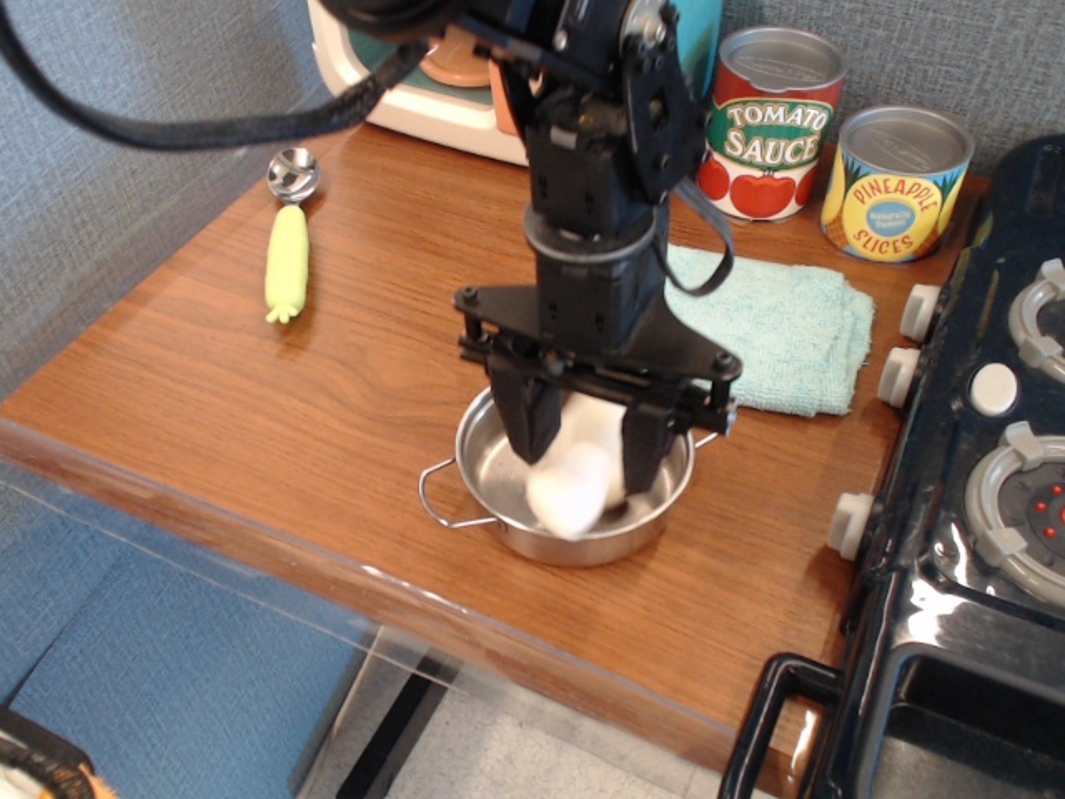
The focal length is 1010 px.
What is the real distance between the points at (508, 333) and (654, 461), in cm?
6.8
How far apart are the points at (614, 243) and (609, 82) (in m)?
0.057
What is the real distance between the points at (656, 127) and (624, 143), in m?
0.010
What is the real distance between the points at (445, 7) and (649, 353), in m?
0.162
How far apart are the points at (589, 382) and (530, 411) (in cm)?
2.8
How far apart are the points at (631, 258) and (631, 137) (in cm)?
4.2
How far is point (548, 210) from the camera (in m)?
0.298
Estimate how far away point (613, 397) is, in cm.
34.8
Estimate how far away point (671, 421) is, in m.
0.331
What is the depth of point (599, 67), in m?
0.241
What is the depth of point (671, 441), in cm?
33.9
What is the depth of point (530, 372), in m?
0.353
